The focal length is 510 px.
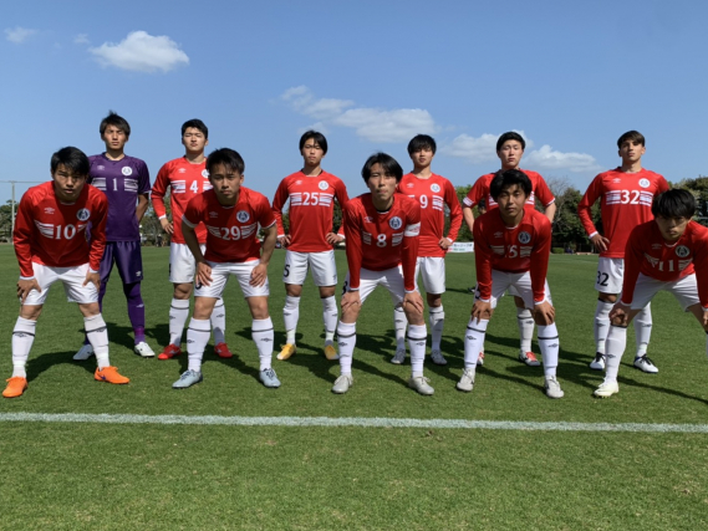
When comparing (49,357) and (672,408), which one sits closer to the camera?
(672,408)

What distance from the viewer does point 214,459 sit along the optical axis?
293 cm

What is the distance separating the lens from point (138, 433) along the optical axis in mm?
3317

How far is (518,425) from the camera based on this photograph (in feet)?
11.4

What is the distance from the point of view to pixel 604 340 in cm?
531

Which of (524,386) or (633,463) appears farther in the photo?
(524,386)

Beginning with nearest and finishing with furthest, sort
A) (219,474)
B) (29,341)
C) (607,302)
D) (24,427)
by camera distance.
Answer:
(219,474), (24,427), (29,341), (607,302)

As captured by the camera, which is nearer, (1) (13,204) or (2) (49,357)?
(2) (49,357)

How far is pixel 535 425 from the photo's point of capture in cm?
347

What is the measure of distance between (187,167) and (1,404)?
9.70ft

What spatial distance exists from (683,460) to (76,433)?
3.75m

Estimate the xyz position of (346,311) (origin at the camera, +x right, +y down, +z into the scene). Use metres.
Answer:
(-0.06, 0.41, 4.47)

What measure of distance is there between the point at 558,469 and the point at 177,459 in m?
2.17

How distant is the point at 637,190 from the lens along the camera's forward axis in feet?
16.6

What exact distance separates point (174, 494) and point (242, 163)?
2.66 meters

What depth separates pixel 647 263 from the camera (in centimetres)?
415

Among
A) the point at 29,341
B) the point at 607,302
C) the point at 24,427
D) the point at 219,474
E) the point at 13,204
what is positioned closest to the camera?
the point at 219,474

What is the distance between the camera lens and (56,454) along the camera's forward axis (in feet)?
9.80

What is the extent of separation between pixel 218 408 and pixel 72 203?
2.18 meters

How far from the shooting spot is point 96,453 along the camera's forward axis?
3.01 meters

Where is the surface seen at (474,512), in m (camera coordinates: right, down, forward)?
(0.57, 1.17, 2.37)

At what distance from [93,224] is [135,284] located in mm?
1402

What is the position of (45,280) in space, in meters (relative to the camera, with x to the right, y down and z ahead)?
(-2.65, 0.13, 4.43)
